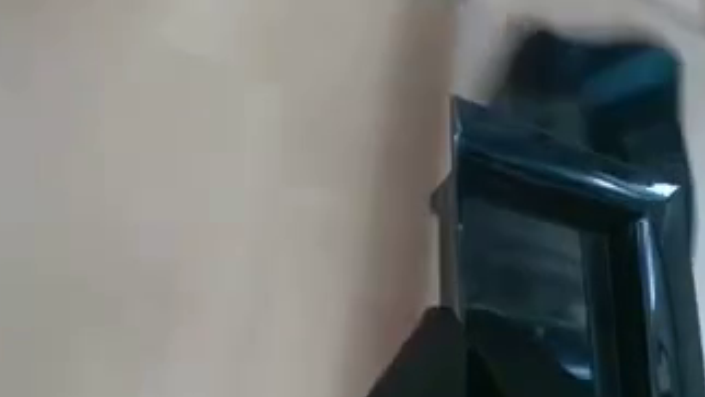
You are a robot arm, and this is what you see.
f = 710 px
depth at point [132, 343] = 0.240 m
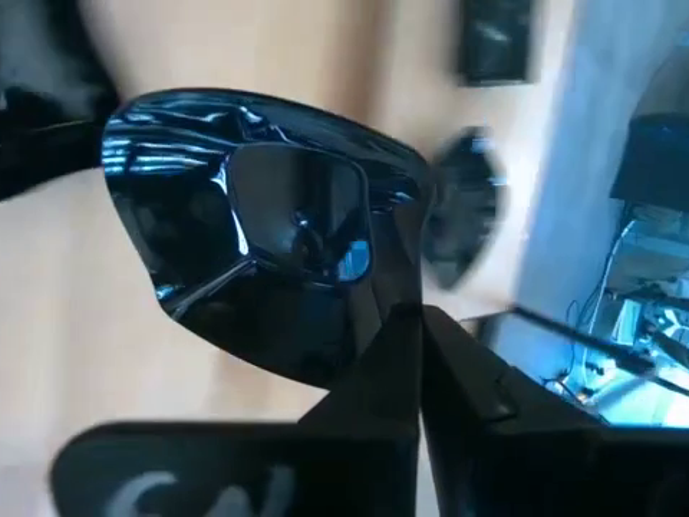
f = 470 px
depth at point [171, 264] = 0.123 m
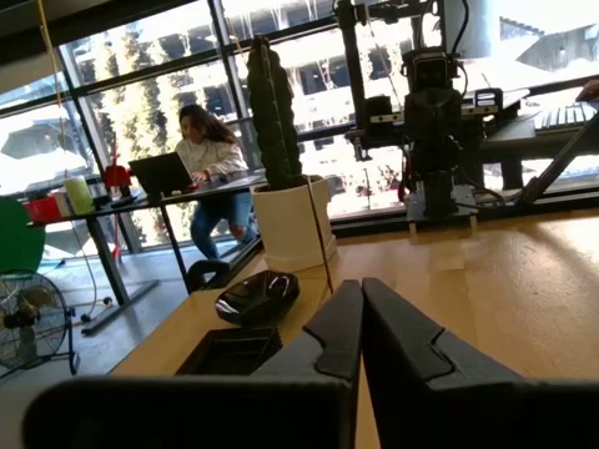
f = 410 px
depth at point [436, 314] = 0.451 m
